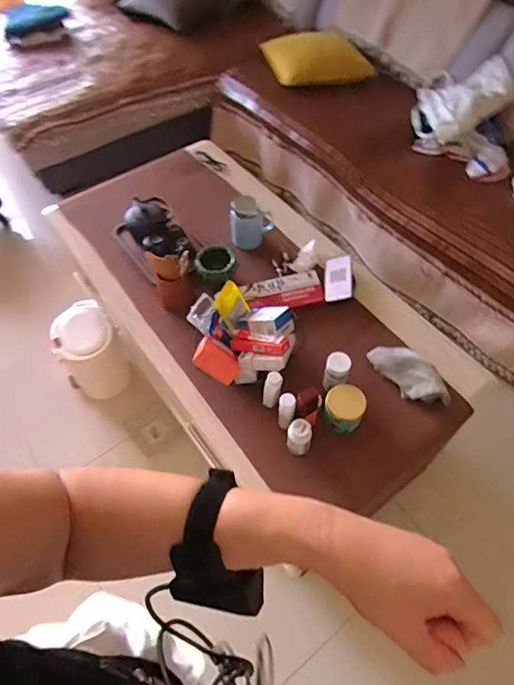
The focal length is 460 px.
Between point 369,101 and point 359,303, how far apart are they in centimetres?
100.8

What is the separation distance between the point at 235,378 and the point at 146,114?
1439 millimetres

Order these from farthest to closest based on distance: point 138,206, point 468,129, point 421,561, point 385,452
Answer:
point 468,129 > point 138,206 > point 385,452 > point 421,561

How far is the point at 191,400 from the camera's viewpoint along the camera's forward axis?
3.883 ft

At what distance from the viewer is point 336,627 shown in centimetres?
112.7

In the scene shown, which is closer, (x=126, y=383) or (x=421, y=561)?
(x=421, y=561)

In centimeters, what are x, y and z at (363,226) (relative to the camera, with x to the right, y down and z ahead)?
(38.5, -41.8, 166.6)

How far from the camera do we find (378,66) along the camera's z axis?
1.797 m

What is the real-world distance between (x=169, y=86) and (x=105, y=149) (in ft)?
1.217

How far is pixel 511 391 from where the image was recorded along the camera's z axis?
1.477 meters

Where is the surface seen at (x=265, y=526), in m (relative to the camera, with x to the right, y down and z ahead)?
(0.006, 0.122, 0.307)

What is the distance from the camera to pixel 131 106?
188.7 cm

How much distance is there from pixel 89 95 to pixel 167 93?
0.308 m

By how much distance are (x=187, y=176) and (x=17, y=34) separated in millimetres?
1073

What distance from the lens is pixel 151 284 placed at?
3.941 ft

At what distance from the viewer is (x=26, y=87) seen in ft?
5.974

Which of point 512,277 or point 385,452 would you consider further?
point 512,277

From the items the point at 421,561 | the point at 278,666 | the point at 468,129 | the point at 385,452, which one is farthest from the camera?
the point at 468,129

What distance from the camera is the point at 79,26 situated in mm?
1962

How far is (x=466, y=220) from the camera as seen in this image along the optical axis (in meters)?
1.423

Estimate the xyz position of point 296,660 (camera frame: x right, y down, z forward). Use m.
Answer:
(0.095, 0.766, 1.110)

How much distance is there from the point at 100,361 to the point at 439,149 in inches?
52.14
